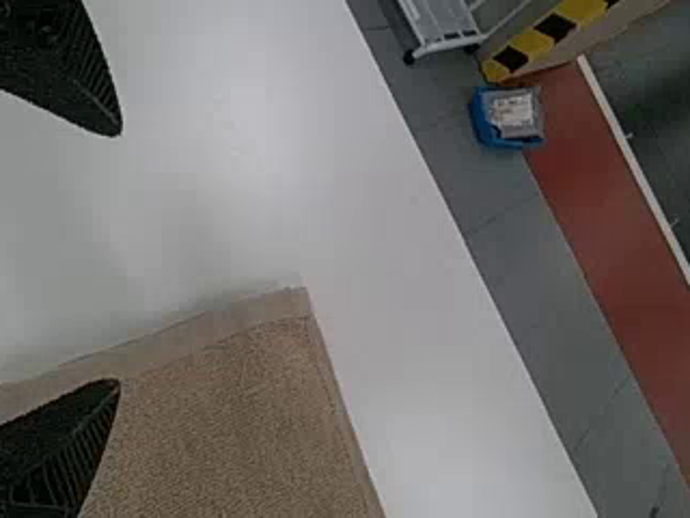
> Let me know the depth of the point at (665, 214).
Around 2.582 metres.
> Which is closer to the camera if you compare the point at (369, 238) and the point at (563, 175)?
The point at (369, 238).
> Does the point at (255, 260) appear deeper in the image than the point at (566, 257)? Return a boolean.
False
